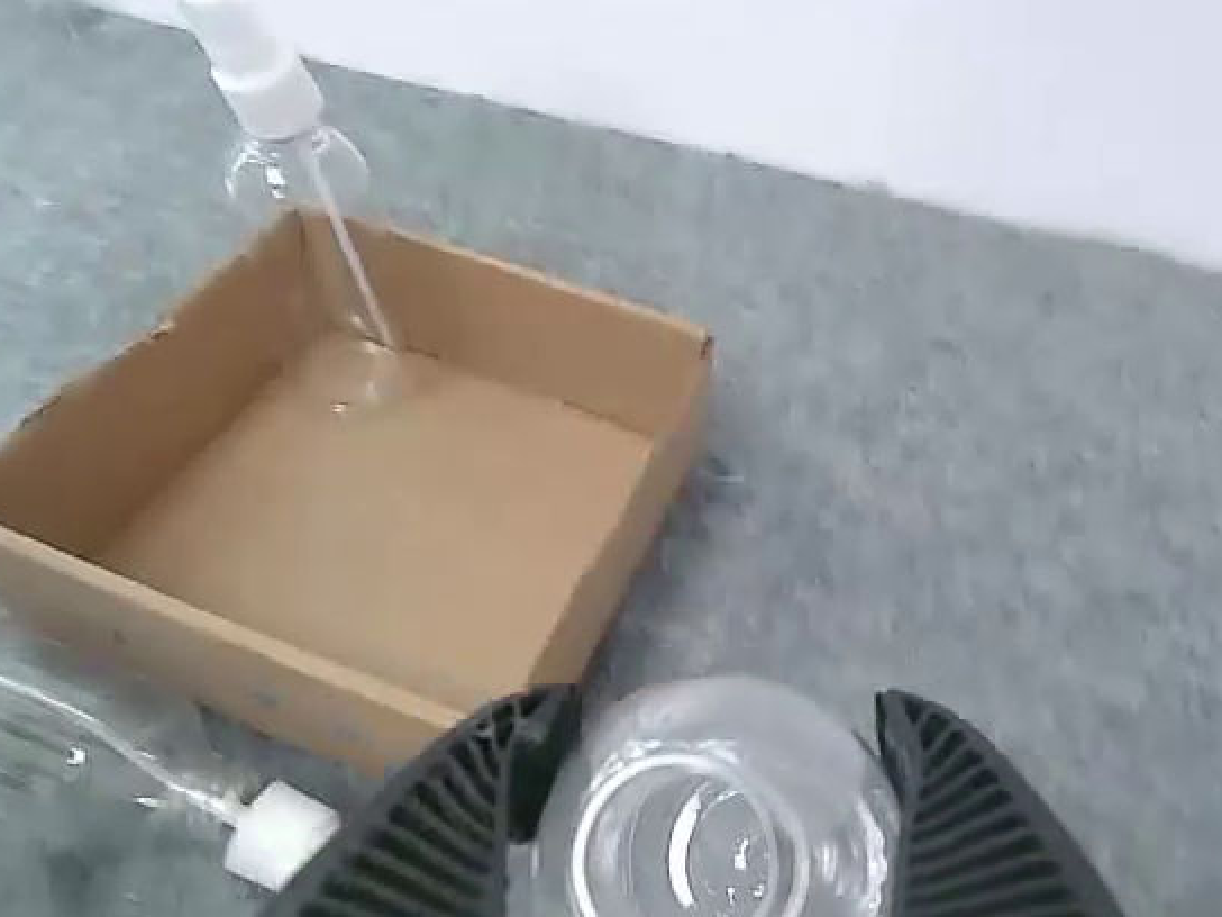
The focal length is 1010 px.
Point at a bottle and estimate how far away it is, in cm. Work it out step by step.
Location: (290, 160)
Edges: (247, 213), (354, 146)
Span in the image = √((354 − 247)² + (213 − 146)²) = 126 px
True span ≈ 3.8 cm
Distance = focal length × true span / span in the image = 1010 × 3.8 / 126 = 30.5 cm
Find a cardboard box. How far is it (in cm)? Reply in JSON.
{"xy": [356, 576], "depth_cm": 31.7}
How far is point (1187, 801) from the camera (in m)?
0.30
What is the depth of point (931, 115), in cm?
45.9
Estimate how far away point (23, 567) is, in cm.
25.3
